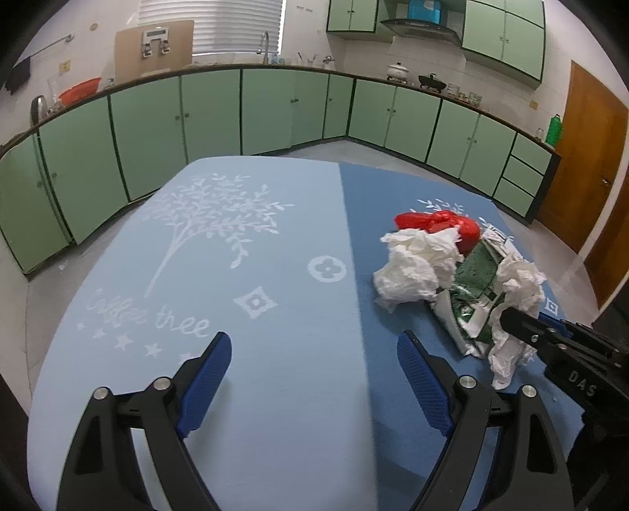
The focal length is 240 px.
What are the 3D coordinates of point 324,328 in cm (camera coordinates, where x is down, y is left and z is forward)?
(4.2, -0.7, 16.2)

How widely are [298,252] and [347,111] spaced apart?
2525 mm

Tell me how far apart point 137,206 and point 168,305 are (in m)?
1.45

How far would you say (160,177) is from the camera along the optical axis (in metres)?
1.18

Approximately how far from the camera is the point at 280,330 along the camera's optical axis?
0.518 ft

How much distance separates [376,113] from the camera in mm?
1991

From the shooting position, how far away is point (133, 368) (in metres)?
0.12

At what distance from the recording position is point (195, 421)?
6.6 centimetres

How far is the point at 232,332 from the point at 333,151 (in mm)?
2152

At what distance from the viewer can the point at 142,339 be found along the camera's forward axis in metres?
0.13

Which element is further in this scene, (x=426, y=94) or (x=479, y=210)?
(x=426, y=94)

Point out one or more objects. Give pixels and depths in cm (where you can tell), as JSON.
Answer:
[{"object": "crumpled white tissue", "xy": [416, 267], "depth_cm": 15.2}, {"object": "red plastic bag", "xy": [451, 225], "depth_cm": 19.9}, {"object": "wooden door", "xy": [590, 165]}, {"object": "blue table cloth", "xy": [274, 393], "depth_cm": 12.6}]

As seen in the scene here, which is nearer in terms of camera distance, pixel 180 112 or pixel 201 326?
pixel 201 326

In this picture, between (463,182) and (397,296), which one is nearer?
(397,296)

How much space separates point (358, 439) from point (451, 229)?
0.18 meters

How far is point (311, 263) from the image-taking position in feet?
0.68

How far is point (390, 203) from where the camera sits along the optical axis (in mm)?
301

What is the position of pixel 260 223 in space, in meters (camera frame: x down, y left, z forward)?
(-0.045, 0.055, 0.241)
